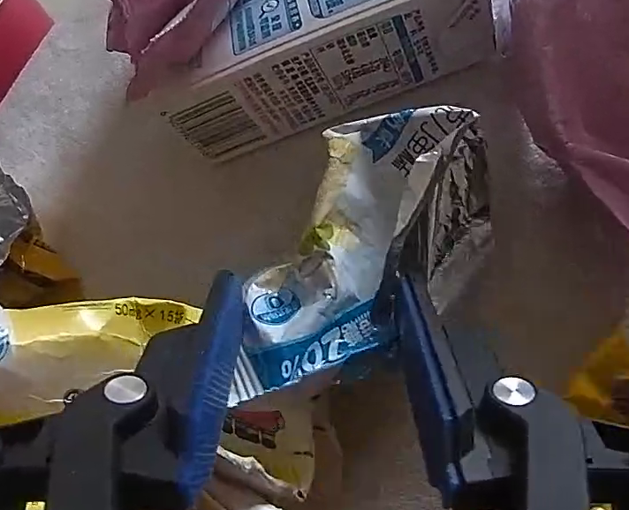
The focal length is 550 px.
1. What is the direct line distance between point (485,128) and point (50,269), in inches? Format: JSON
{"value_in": 6.2}
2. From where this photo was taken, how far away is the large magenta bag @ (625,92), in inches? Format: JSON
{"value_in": 4.2}
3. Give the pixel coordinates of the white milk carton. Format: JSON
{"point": [342, 39]}
